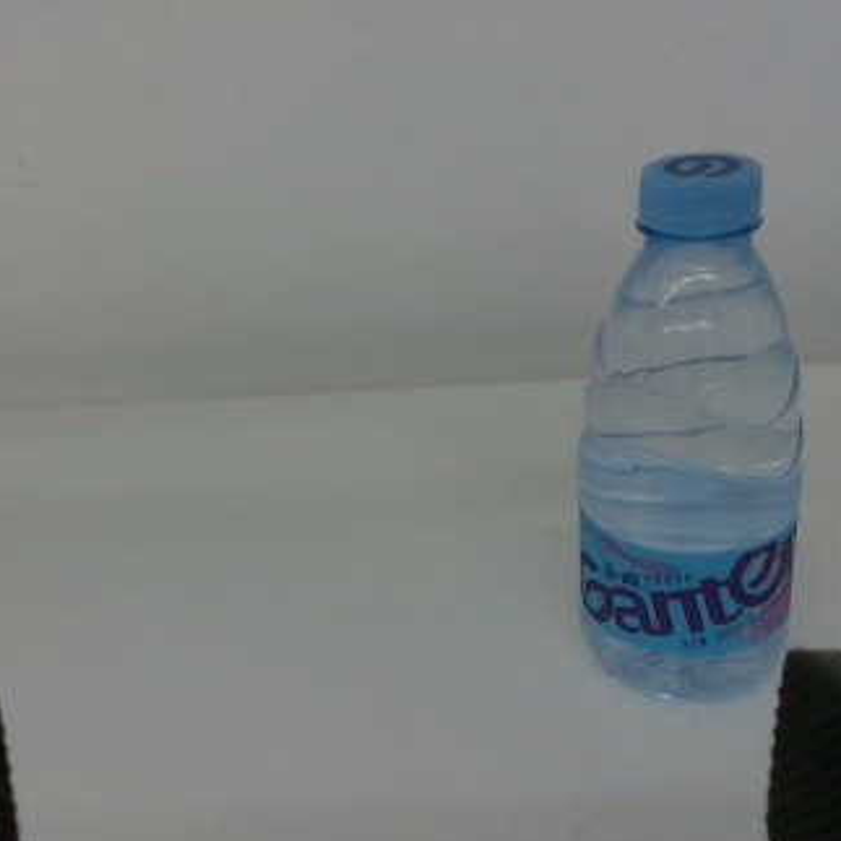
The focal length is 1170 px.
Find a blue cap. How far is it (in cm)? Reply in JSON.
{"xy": [701, 186], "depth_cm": 30.6}
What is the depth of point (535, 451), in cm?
54.1
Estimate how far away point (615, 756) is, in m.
0.366
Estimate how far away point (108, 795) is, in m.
0.364
